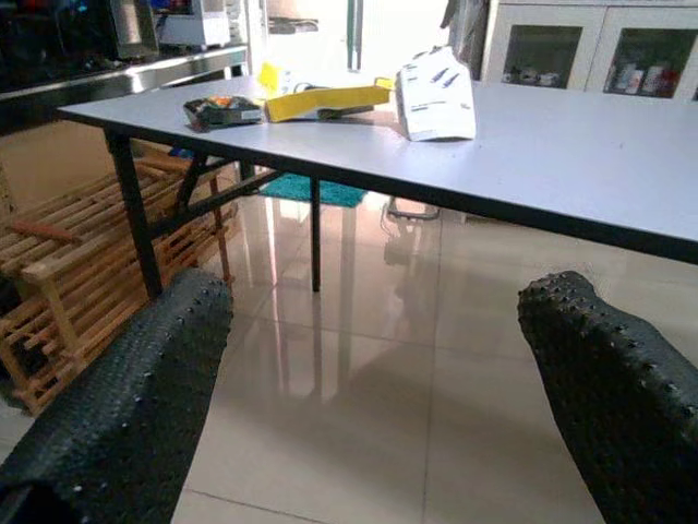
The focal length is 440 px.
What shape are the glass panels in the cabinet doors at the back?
Rectangular

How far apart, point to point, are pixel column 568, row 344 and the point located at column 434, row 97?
0.481 m

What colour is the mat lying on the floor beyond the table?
Teal

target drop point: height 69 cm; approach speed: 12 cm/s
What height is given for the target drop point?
The target drop point's height is given as 69 cm.

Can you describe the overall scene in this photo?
A table with a pale top and dark edges stands on a shiny tiled floor, with a few packages and a yellow item on it. A slatted wooden rack is at the left, and a white cabinet with glass panels is in the background. Two dark, textured gripper fingers reach in from the lower corners.

